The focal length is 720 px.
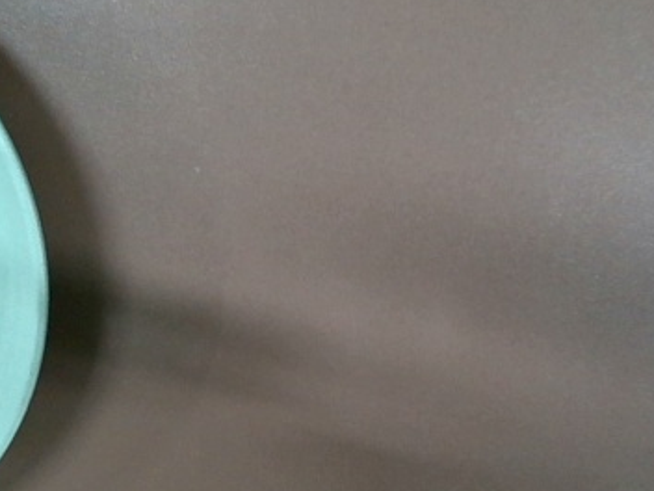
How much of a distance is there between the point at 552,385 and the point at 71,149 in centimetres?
17.5

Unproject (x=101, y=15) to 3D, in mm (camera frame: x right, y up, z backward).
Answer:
(-68, 69, -223)

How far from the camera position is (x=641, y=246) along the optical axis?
23.1 centimetres

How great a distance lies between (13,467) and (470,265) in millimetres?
172

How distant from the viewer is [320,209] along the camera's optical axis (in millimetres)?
232

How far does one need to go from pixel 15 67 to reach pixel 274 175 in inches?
3.35

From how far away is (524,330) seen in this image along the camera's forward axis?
0.237m

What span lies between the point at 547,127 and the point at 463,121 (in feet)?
0.086

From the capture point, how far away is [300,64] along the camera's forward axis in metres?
0.225

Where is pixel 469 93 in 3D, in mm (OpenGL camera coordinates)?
(44, 47, -225)

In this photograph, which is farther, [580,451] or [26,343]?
[580,451]

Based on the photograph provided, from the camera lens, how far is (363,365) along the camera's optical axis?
0.240 metres

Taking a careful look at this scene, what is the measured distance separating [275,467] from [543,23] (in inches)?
6.64

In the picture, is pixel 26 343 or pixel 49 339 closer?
pixel 26 343

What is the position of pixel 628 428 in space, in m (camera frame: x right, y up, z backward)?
(0.105, -0.063, -0.242)

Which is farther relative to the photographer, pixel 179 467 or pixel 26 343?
pixel 179 467

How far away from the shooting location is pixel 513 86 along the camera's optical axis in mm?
224

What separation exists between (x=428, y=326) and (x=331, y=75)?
86 mm

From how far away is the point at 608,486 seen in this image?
0.246 meters

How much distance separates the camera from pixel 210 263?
235 mm

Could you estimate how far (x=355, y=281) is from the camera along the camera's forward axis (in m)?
0.235
